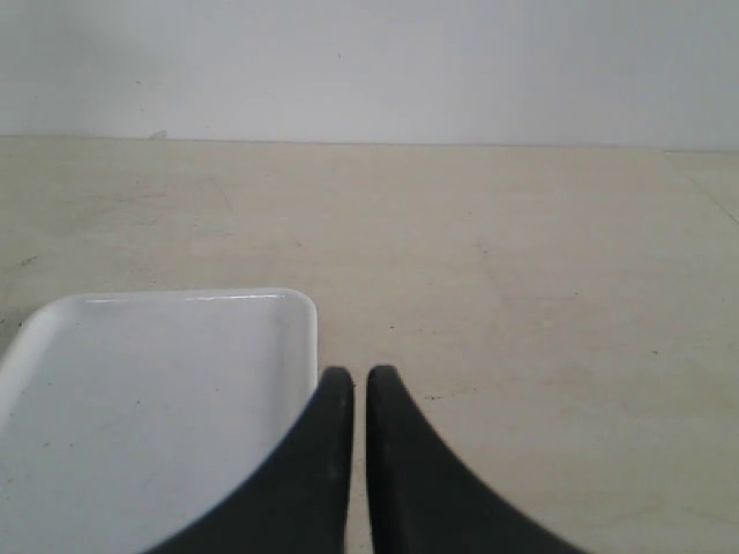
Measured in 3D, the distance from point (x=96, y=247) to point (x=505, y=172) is 41.4 cm.
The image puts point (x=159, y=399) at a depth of 34.5 cm.
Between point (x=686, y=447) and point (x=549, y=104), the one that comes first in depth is point (x=686, y=447).
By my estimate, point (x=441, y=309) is 42.5 cm from the camera.
